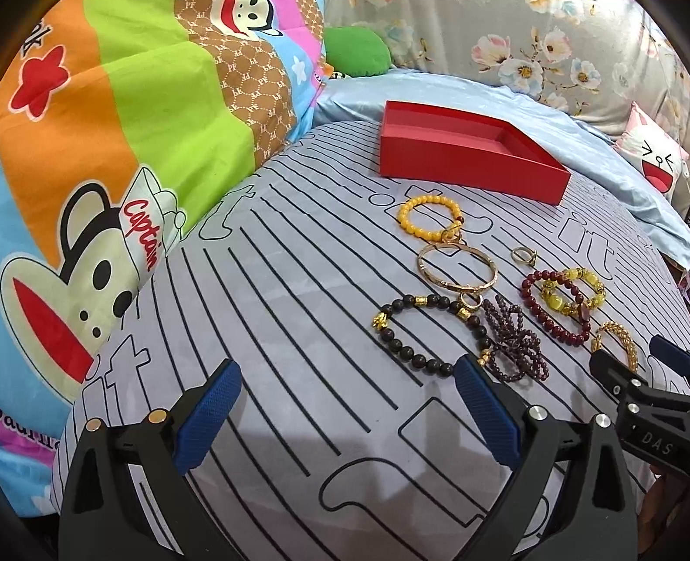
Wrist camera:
Which one is closer to the lens, pixel (257, 355) or pixel (438, 215), in this image? Use a full sentence.
Of pixel (257, 355) and pixel (438, 215), the one in front from the camera's view is pixel (257, 355).
Please report the distance between the lens and pixel (177, 147). In millimetres, please. Use a full sentence.
From the lens, pixel (177, 147) is about 228 millimetres away.
depth check: pixel (262, 452) vs pixel (457, 207), which is farther
Use a full sentence.
Ranking pixel (262, 452) and pixel (457, 207) by depth, the farther comes out as pixel (457, 207).
Along the viewing direction, how far away is pixel (158, 248), in millimetres? Use a full sentence.
Pixel (158, 248) sits 223 millimetres from the camera.
Where along the depth axis is pixel (157, 121), counting from the camera, in millimetres? Use a full sentence.
The scene depth at pixel (157, 121) is 198 millimetres.
What's the as-the-crow-flies distance from pixel (158, 248) to pixel (262, 452), in millimetres? Use a full sentence.
Pixel (262, 452) lies at a distance from pixel (158, 248) of about 221 millimetres.
